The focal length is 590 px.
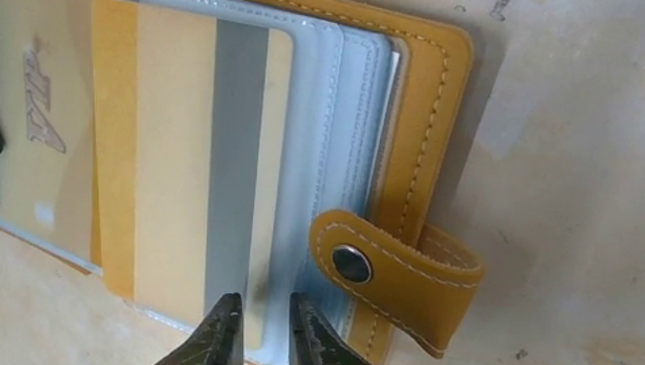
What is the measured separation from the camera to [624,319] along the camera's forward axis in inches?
4.64

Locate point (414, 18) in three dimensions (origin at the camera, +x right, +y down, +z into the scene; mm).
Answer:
(18, -32, 118)

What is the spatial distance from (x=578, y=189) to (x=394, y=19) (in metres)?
0.049

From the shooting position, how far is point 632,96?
0.107 meters

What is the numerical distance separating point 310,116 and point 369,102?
1.4 cm

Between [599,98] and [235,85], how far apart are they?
0.075 m

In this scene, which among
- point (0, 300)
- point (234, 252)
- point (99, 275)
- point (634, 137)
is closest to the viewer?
point (634, 137)

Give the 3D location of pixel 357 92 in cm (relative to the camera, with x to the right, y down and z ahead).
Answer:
(0.7, -1.9, 12.4)

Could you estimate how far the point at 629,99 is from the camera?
108 millimetres

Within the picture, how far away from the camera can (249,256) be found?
0.489 feet

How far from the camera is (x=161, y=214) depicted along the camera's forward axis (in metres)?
0.158

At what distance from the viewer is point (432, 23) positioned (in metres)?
0.117

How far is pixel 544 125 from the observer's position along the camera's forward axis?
0.378 feet

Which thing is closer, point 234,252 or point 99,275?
point 234,252

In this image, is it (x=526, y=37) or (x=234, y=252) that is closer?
(x=526, y=37)

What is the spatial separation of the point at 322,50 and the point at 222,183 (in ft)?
0.140

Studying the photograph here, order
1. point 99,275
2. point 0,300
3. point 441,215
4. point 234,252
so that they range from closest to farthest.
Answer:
1. point 441,215
2. point 234,252
3. point 99,275
4. point 0,300

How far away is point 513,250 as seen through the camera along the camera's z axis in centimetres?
12.5

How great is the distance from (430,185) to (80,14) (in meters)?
0.104

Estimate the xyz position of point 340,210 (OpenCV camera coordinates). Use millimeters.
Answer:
(3, 6, 124)

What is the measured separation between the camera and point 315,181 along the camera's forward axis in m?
0.134

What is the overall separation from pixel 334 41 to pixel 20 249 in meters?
0.159
